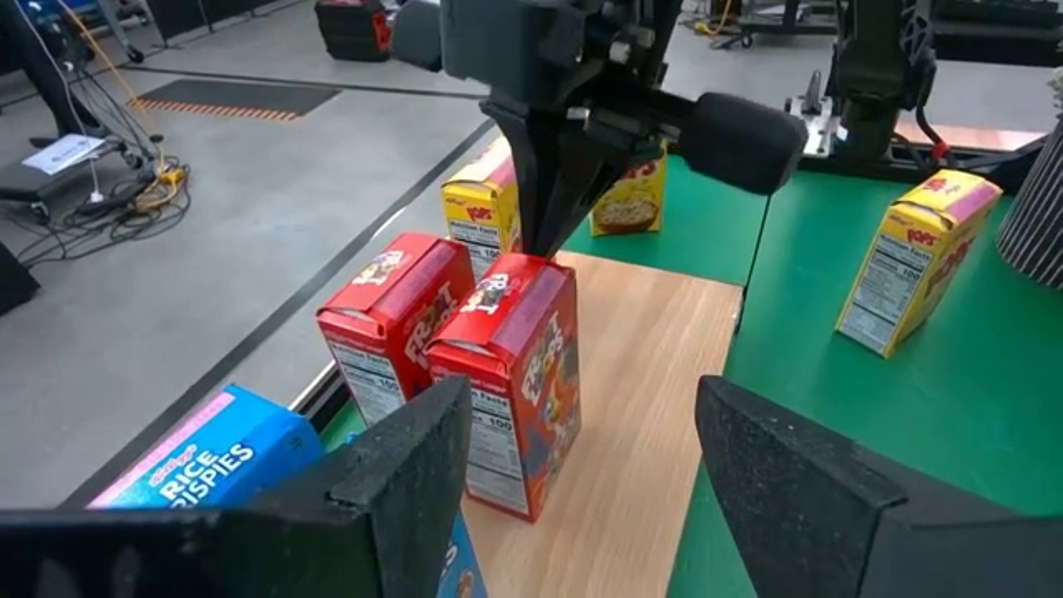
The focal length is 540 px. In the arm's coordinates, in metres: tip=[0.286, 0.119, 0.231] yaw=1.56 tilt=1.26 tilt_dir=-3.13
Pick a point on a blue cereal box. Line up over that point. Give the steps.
Blue cereal box: pixel (244, 442)
Where the gripper would land: below the image
Error right in the image ≈ -0.118 m
Error up in the image ≈ 0.045 m
Image right, in the arm's axes = (cos(yaw), sin(yaw)) = (cos(1.56), sin(1.56)) = (0.011, 1.000)
Image up, in the arm's axes = (-sin(yaw), cos(yaw)) = (-1.000, 0.011)
Move = error right × image right + error up × image up = -0.118 × (0.011, 1.000) + 0.045 × (-1.000, 0.011) = (-0.046, -0.118) m
Target = tip + move = (0.286, 0.119) + (-0.046, -0.118) = (0.240, 0.001) m
Length of the move = √((-0.046)² + (-0.118)²) = 0.127 m
Already lined up (within 0.02 m)? 0.127 ≥ 0.02, so no
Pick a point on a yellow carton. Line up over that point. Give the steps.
Yellow carton: pixel (932, 225)
Where the gripper would land: below the image
Error right in the image ≈ 0.237 m
Error up in the image ≈ 0.227 m
Image right, in the arm's axes = (cos(yaw), sin(yaw)) = (cos(1.56), sin(1.56)) = (0.011, 1.000)
Image up, in the arm's axes = (-sin(yaw), cos(yaw)) = (-1.000, 0.011)
Move = error right × image right + error up × image up = 0.237 × (0.011, 1.000) + 0.227 × (-1.000, 0.011) = (-0.224, 0.239) m
Target = tip + move = (0.286, 0.119) + (-0.224, 0.239) = (0.062, 0.358) m
Length of the move = √((-0.224)² + 0.239²) = 0.328 m
Already lined up (within 0.02 m)? 0.328 ≥ 0.02, so no
